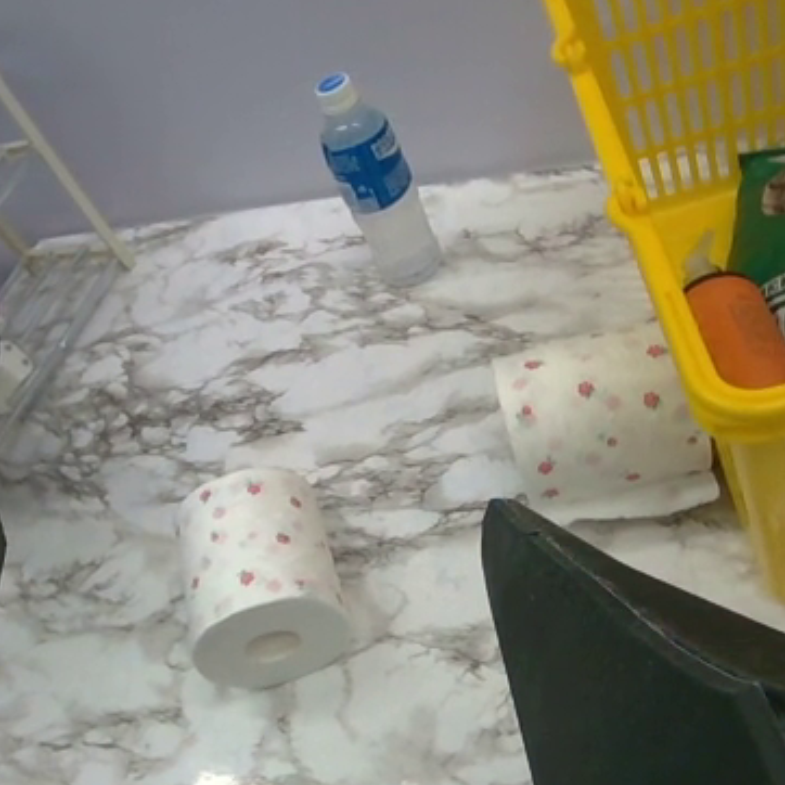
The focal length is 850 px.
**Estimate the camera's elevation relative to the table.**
21.0 in.

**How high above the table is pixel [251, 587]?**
4.0 in.

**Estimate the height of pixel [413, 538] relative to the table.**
0.0 in.

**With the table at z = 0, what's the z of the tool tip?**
16.7 in.

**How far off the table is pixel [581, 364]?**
4.2 in.

